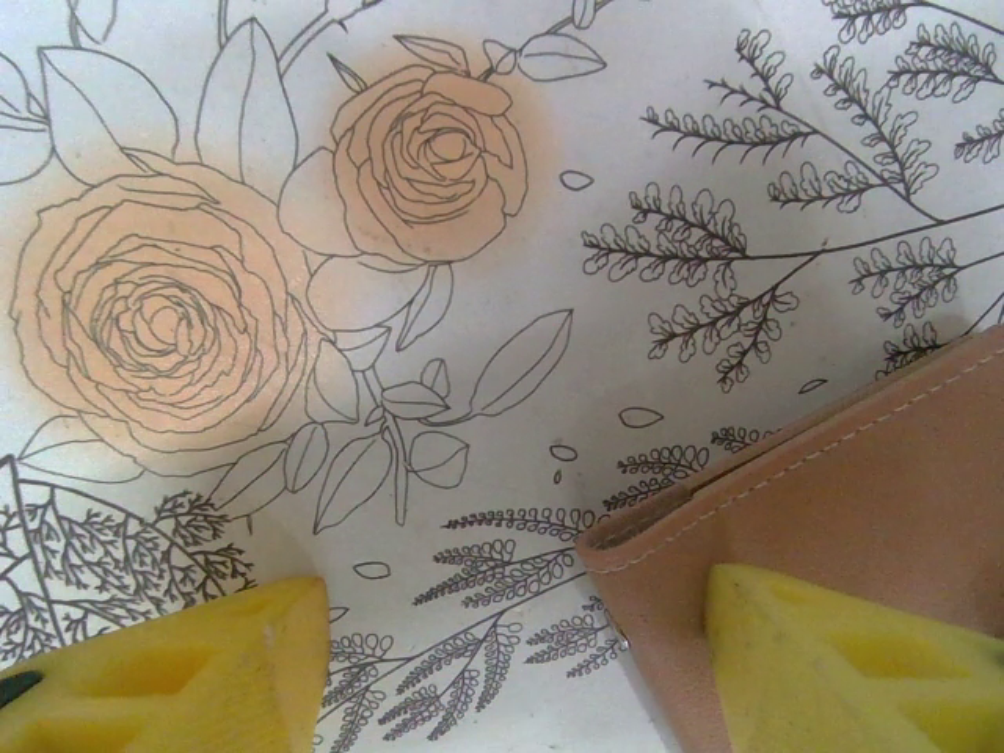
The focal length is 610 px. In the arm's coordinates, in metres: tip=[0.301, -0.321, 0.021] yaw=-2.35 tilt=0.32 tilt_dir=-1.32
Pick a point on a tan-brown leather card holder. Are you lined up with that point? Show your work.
Tan-brown leather card holder: at (873, 501)
Going straight down, the gripper lands at: (513, 585)
Error right in the image ≈ 0.054 m
Error up in the image ≈ 0.015 m
Image right, in the arm's axes = (cos(yaw), sin(yaw)) = (cos(-2.35), sin(-2.35)) = (-0.703, -0.711)
Image up, in the arm's axes = (-sin(yaw), cos(yaw)) = (0.711, -0.703)
Move = error right · image right + error up · image up = 0.054 · (-0.703, -0.711) + 0.015 · (0.711, -0.703) = (-0.027, -0.049) m
Goal = tip + move = (0.301, -0.321) + (-0.027, -0.049) = (0.274, -0.370) m
Distance to move = √((-0.027)² + (-0.049)²) = 0.056 m
Lined up (within 0.02 m)? 0.056 ≥ 0.02, so no
